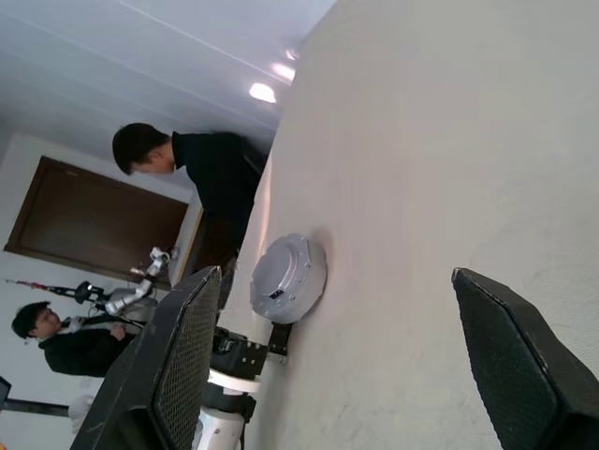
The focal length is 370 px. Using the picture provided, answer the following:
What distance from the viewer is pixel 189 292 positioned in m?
0.09

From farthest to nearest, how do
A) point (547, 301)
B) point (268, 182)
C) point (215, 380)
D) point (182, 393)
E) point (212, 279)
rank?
point (268, 182) > point (215, 380) > point (547, 301) > point (212, 279) > point (182, 393)

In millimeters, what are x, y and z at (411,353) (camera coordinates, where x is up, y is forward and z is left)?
(-87, 246, -76)

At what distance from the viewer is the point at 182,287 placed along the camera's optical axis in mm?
90

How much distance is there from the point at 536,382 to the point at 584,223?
0.470ft

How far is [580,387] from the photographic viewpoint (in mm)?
63

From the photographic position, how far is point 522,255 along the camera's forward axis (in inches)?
7.66

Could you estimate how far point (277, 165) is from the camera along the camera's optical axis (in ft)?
2.30

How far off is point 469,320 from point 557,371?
2.9 centimetres

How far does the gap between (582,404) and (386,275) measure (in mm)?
242

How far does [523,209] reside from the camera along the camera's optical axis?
0.664 ft

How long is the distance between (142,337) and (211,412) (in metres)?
0.31

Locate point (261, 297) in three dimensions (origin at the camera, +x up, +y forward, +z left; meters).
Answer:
(-0.080, 0.405, 0.039)

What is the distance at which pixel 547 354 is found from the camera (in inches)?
2.70

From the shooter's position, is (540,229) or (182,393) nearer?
(182,393)

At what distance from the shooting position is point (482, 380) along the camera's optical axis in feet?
0.28

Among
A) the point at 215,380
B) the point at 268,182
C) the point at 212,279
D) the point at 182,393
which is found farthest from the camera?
the point at 268,182

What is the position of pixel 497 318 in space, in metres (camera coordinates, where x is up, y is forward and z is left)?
(-0.021, 0.081, -0.044)

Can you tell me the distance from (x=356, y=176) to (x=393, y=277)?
0.14 m

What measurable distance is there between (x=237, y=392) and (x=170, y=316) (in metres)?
0.29

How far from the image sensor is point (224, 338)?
13.38 inches

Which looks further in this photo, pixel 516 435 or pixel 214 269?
pixel 214 269

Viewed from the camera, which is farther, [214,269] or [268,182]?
[268,182]
